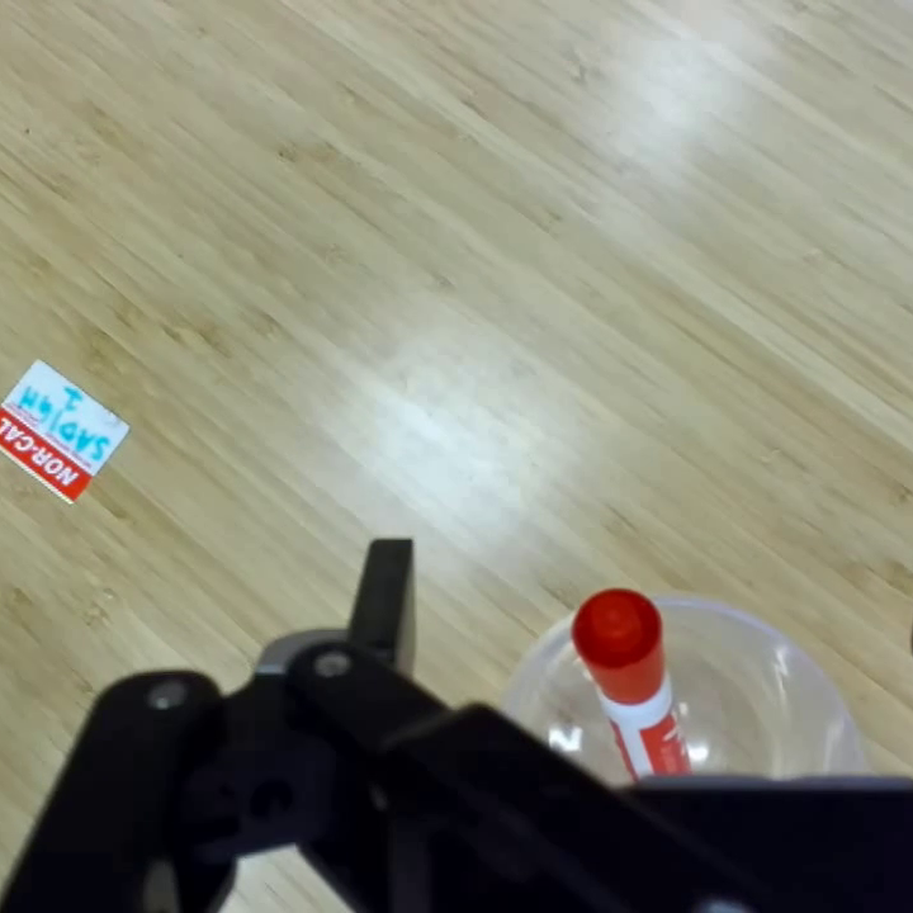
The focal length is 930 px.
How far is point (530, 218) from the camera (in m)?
0.362
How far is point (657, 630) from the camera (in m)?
0.186
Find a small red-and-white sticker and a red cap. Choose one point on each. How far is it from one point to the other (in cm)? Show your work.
Small red-and-white sticker: at (50, 426), depth ≈ 36.7 cm
Red cap: at (619, 619), depth ≈ 18.7 cm
Difference across the image ≈ 20.6 cm
Depth difference = 36.7 - 18.7 = 18.0 cm
Total distance = √(difference across the image² + depth difference²) = √(20.6² + 18.0²) = 27.4 cm
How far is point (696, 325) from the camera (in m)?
0.348
